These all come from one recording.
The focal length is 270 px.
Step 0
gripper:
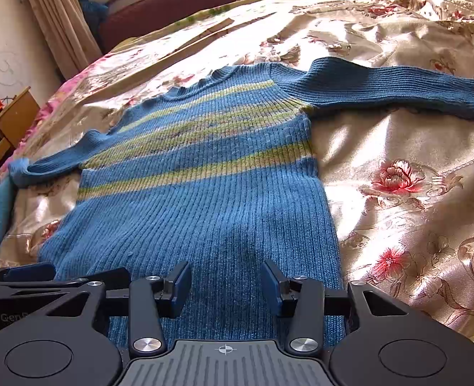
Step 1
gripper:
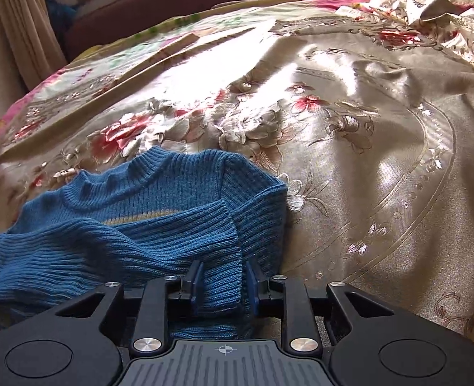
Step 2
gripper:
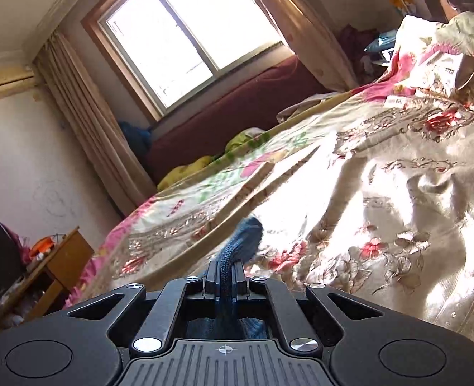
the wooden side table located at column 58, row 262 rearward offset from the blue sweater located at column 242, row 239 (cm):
114.1
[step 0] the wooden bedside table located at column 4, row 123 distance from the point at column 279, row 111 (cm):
158.7
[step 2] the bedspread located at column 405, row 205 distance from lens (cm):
34.0
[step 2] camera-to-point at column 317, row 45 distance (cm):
160.8
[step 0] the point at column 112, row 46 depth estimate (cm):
195.8
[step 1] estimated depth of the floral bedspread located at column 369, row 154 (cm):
21.0
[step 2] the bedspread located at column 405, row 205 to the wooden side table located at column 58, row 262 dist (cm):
165.4
